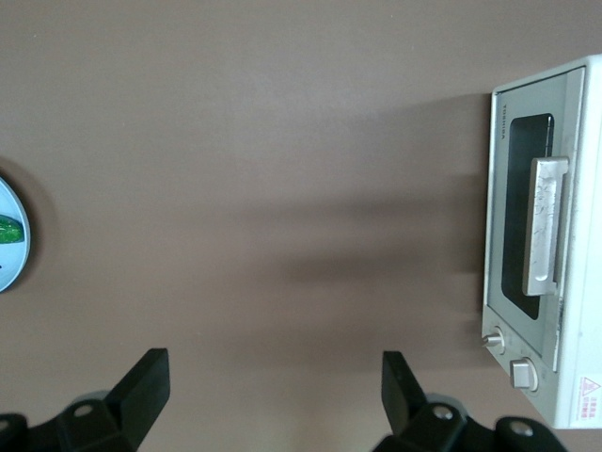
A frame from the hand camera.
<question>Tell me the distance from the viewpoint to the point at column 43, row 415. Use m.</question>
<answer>0.629 metres.</answer>
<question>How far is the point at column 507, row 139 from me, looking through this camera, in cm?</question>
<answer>44.6 centimetres.</answer>
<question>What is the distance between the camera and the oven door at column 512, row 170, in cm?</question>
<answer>43.7 centimetres.</answer>
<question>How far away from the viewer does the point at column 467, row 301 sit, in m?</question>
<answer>0.558 metres.</answer>
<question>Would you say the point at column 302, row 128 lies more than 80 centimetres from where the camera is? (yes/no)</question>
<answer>No.</answer>
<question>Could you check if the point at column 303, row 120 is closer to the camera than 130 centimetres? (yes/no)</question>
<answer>Yes.</answer>
